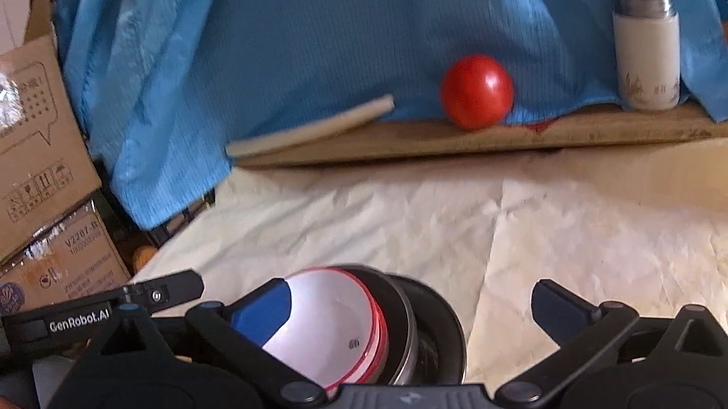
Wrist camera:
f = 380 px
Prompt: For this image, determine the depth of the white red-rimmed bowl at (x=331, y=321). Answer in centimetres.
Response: 21.4 centimetres.

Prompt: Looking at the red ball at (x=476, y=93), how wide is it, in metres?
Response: 0.071 metres.

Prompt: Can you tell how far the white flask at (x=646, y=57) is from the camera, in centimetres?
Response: 27.8 centimetres.

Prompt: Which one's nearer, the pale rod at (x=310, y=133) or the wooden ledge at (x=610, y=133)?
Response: The wooden ledge.

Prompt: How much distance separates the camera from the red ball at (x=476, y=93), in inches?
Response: 13.2 inches.

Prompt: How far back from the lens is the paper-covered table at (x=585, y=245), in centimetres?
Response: 29.1 centimetres.

